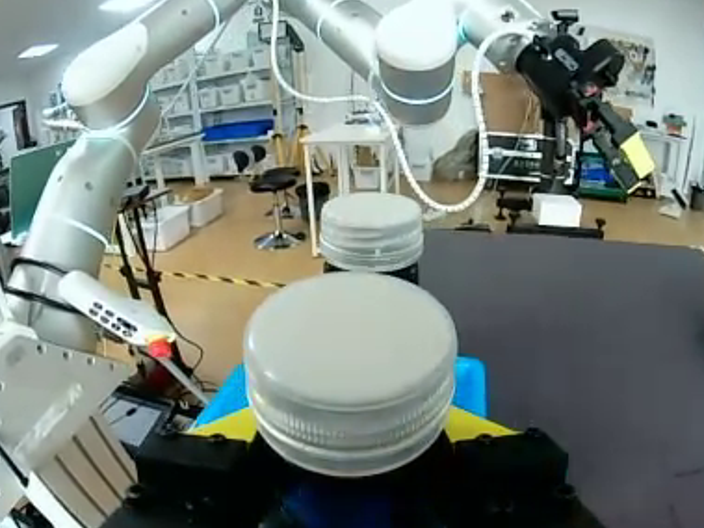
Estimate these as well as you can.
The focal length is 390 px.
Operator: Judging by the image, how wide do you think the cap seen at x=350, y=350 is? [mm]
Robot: 40
